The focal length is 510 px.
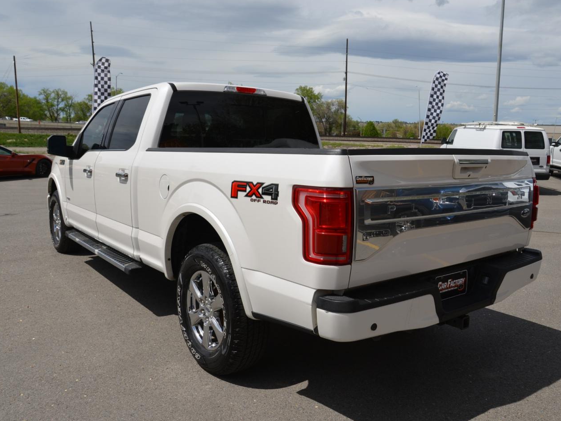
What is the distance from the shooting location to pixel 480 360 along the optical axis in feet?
12.3

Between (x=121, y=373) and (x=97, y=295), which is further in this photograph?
(x=97, y=295)

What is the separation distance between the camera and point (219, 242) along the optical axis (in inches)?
142

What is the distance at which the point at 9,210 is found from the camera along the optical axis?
35.6ft

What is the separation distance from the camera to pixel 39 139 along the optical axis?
121ft

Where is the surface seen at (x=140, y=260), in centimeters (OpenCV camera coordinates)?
(-121, 43, 445)

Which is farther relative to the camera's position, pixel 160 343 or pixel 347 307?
pixel 160 343

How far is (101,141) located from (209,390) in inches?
121

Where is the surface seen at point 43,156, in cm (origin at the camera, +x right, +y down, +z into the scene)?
(-868, -198, 1887)

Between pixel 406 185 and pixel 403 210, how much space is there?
14 cm

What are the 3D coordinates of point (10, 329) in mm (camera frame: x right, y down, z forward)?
(-2265, 996, 4366)

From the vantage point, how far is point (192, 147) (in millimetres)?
4288

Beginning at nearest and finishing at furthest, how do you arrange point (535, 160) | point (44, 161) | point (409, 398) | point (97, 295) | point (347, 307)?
point (347, 307) < point (409, 398) < point (97, 295) < point (535, 160) < point (44, 161)

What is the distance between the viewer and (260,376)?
3.51 meters

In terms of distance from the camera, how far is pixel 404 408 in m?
3.08

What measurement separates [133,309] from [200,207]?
1890 millimetres

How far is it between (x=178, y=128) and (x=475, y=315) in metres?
3.21

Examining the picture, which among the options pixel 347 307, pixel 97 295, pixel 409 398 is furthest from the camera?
pixel 97 295

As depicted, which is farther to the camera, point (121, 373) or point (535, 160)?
point (535, 160)

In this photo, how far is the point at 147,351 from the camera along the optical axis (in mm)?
3917

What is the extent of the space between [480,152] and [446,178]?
1.44ft

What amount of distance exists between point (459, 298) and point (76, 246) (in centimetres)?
532

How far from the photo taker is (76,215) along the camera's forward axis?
593cm
